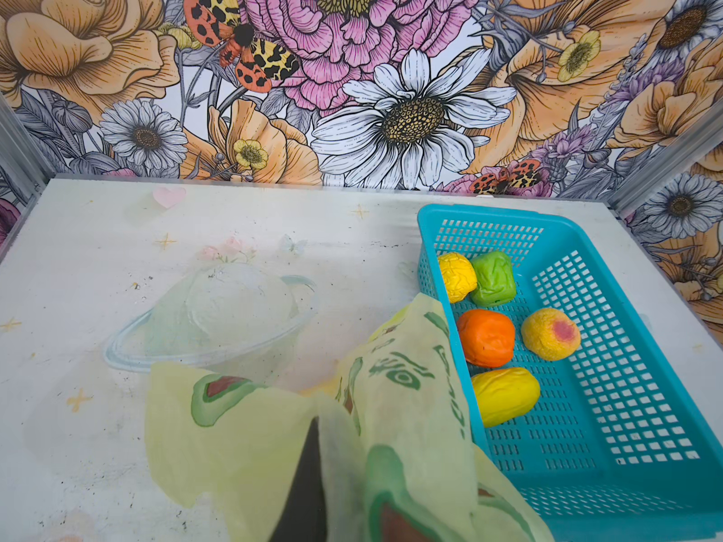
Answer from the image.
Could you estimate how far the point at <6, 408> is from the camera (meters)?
It's 0.289 meters away.
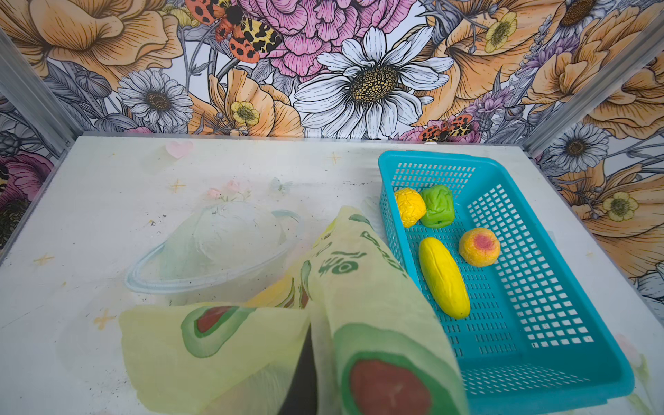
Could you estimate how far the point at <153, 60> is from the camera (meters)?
It's 0.419 meters away.
